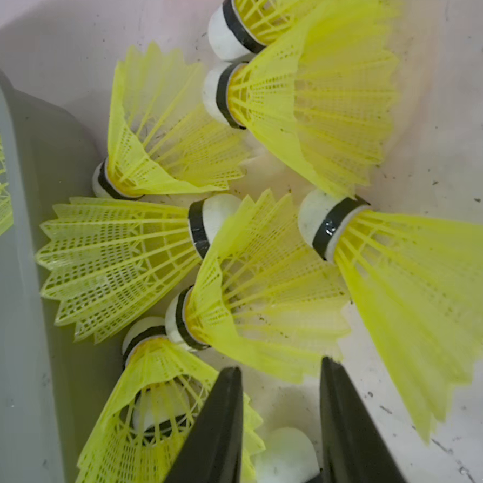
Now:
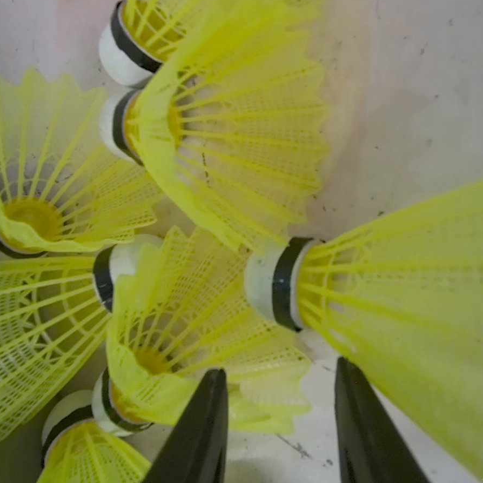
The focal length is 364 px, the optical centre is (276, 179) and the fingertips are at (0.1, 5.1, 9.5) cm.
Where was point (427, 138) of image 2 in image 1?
[481, 122]
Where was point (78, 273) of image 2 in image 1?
[174, 217]
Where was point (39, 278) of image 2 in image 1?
[144, 216]
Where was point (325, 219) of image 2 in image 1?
[385, 184]
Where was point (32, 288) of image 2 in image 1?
[139, 223]
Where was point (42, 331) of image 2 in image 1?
[146, 258]
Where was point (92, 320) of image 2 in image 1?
[183, 257]
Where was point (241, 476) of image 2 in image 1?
[289, 401]
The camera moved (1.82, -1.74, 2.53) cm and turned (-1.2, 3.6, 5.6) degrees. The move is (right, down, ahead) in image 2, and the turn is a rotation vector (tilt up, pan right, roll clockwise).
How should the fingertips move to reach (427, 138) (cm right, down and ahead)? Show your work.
Same point in image 1: (481, 122)
Lens distortion: small
With the camera's turn undone = (481, 122) rotated by (1.2, -3.6, -5.6) degrees = (446, 98)
Shift in y = 98 - 138 = -40 px
Pixels from centre = 98 - 179 = -81 px
Depth = (focal length * move down - pixels from centre * move ahead) / shift = (364 * (-1.74) - (-81) * 2.53) / (-40) = (-633.36 - (-204.93)) / (-40) = -428.43 / (-40) = 10.7 cm
Right of the camera = (x - centre x) * depth / focal length = (427 - 276) * 10.7 / 364 = 4.4 cm
Down from the camera = (y - centre y) * depth / focal length = (138 - 179) * 10.7 / 364 = -1.2 cm
From the fingertips = (right, down, depth) - fingertips = (4.4, -1.2, 10.7) - (0.1, 5.1, 9.5) = (4.3, -6.3, 1.2) cm
Between the fingers? no
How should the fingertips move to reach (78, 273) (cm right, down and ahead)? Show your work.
Same point in image 1: (174, 217)
Lens distortion: small
With the camera's turn undone = (174, 217) rotated by (1.2, -3.6, -5.6) degrees = (153, 221)
Shift in x = 153 - 78 = 75 px
Pixels from centre = 153 - 276 = -123 px
Depth = (focal length * move right - pixels from centre * move ahead) / shift = (364 * 1.82 - (-123) * 2.53) / 75 = (662.48 - (-311.19)) / 75 = 973.67 / 75 = 13.0 cm
Right of the camera: about -7.1 cm
Down from the camera: about 3.1 cm
From the fingertips = (right, down, depth) - fingertips = (-7.1, 3.1, 13.0) - (0.1, 5.1, 9.5) = (-7.2, -2.0, 3.5) cm
Between the fingers? no
